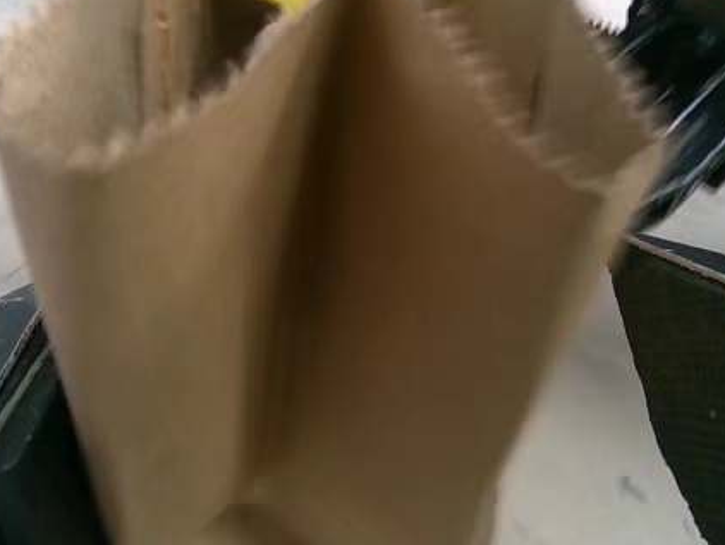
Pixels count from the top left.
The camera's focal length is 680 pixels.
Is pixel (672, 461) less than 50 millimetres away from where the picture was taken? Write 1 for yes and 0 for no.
0

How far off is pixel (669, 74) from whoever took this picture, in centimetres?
Approx. 15.9 centimetres

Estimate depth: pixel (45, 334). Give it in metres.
Approx. 0.064 metres

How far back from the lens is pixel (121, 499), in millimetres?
Approx. 67 millimetres

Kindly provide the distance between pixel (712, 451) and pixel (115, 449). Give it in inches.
Approx. 2.5 inches

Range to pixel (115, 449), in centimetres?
Approx. 6.2 centimetres

